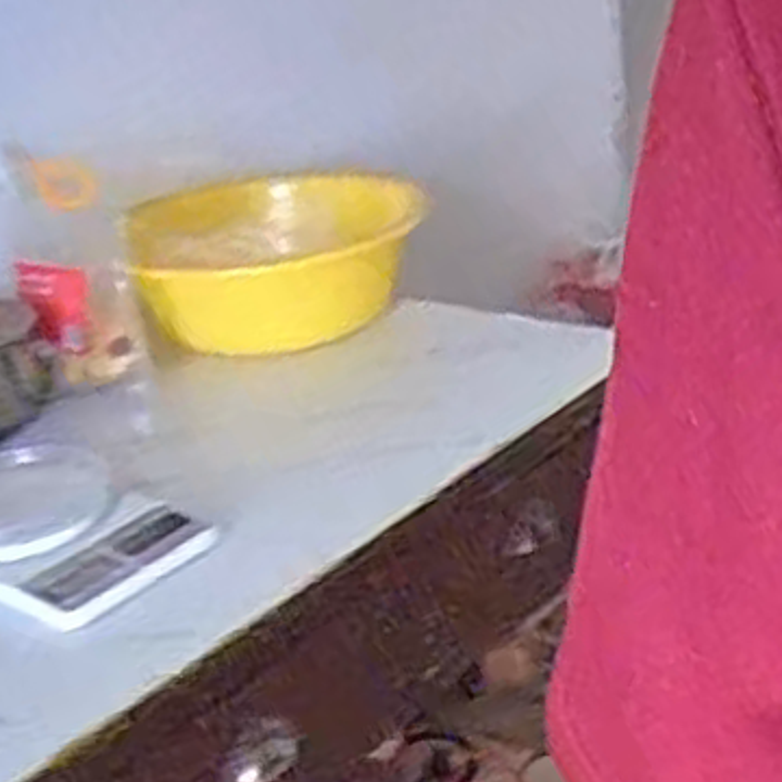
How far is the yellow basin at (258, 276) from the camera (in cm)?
144.3
